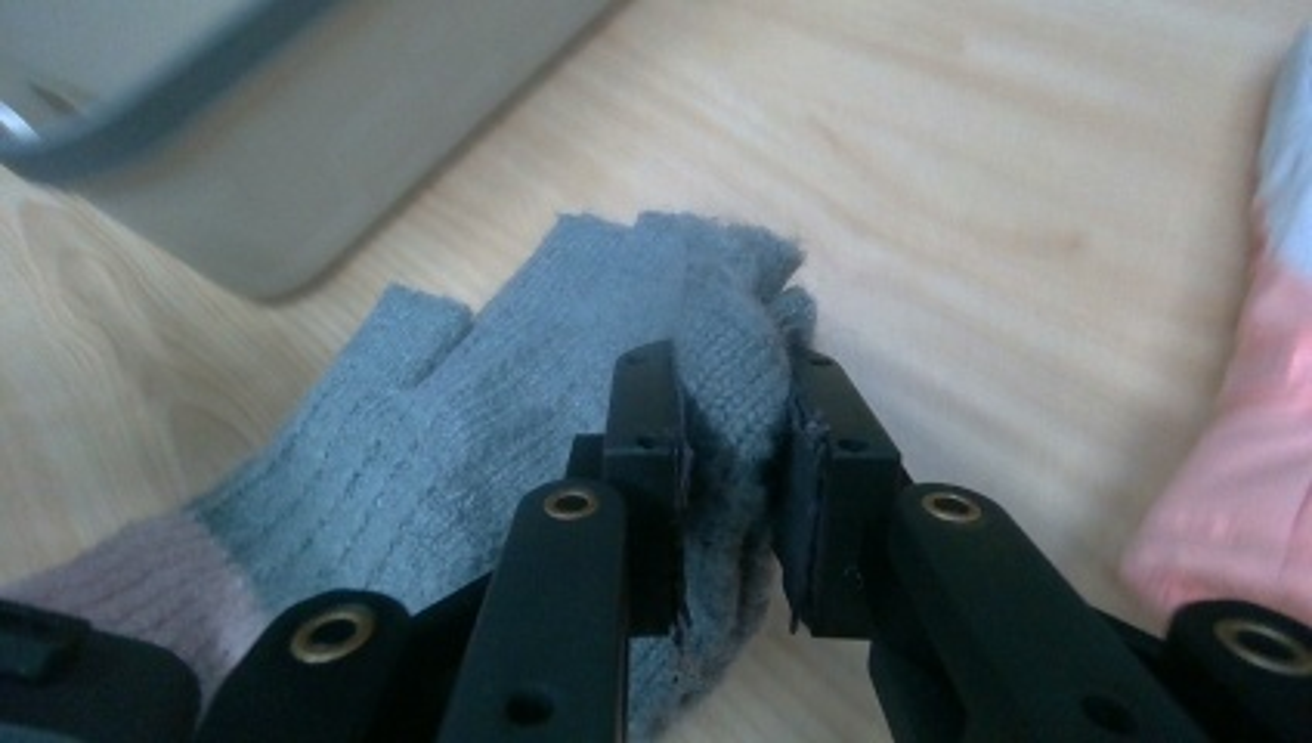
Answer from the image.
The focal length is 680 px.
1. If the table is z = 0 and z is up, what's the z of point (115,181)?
Approx. 7.2 centimetres.
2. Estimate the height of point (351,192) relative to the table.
Approx. 2.2 centimetres.
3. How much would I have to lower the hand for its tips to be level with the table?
Approx. 7.4 centimetres.
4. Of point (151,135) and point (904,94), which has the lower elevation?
Point (904,94).
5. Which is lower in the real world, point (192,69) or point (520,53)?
Point (520,53).
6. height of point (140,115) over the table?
Approx. 8.4 centimetres.
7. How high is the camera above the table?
Approx. 17.6 centimetres.
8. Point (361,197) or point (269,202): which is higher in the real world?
Point (269,202).
